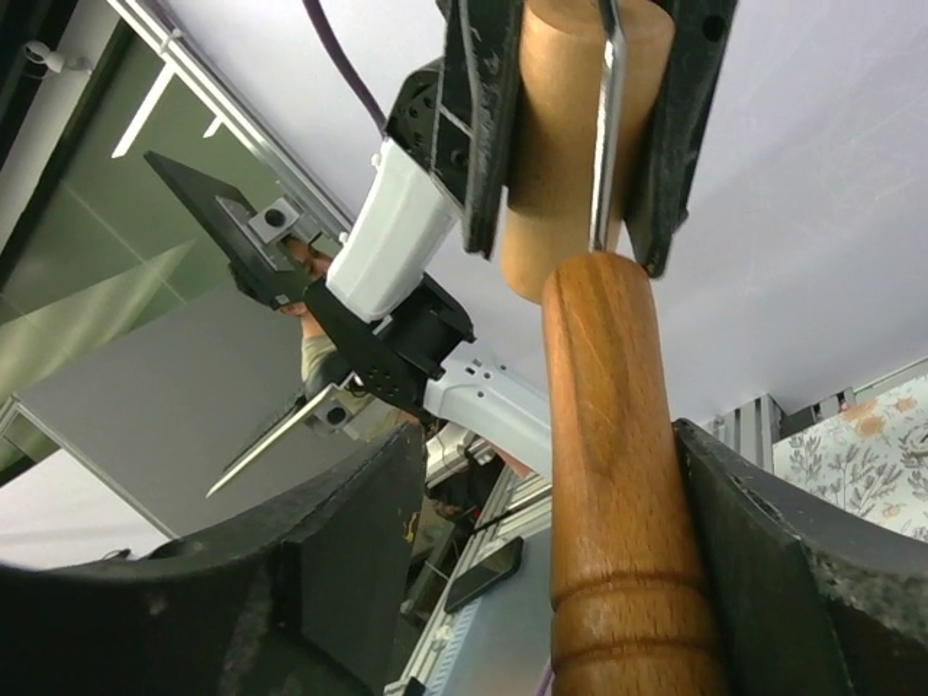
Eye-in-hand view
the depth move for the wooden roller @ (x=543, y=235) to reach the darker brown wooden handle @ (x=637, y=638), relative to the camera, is closer
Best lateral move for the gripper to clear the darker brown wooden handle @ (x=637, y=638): left.
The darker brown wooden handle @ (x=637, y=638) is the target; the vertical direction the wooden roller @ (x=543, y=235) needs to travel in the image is down.
